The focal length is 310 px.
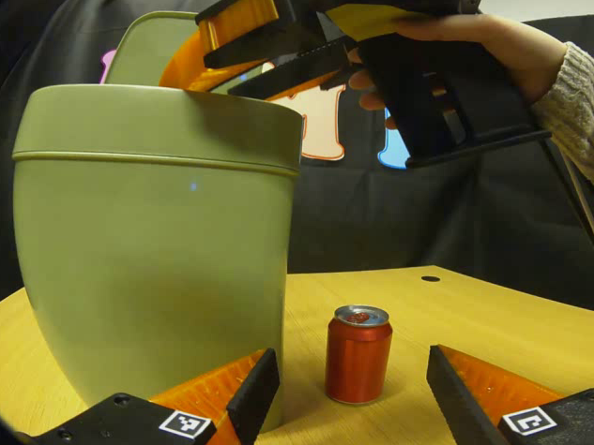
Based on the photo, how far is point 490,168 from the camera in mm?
886

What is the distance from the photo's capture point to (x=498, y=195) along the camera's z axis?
0.86m

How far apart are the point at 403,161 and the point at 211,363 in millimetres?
845

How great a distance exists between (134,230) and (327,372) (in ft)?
0.67

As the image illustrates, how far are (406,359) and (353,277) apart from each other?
45.6cm

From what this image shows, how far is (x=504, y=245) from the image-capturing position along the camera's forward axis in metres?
0.84

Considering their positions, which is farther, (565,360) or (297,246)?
(297,246)

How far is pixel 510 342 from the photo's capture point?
0.33 m

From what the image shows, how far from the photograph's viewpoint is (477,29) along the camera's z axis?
8.8 centimetres

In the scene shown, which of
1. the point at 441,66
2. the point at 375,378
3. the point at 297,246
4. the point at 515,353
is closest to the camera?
the point at 441,66

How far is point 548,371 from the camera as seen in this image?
0.22 m

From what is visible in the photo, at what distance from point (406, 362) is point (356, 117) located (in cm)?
71.7

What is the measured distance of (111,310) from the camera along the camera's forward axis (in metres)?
0.13

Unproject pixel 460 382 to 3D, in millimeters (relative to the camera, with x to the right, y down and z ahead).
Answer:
(59, 72, 87)

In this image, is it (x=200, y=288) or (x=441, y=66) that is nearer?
(x=441, y=66)

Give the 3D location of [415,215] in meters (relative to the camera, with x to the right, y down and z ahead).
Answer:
(0.367, -0.023, 0.883)

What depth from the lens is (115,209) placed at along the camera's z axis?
0.399 feet

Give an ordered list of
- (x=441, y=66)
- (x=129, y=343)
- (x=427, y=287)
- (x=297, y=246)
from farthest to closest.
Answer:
(x=297, y=246) > (x=427, y=287) > (x=129, y=343) > (x=441, y=66)

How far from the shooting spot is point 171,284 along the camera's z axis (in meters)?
0.14

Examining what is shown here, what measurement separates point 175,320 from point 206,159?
0.09 metres

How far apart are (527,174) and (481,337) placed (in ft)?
2.40

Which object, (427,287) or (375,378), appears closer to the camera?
(375,378)

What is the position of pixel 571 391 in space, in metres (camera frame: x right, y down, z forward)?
(0.278, 0.215, 0.166)
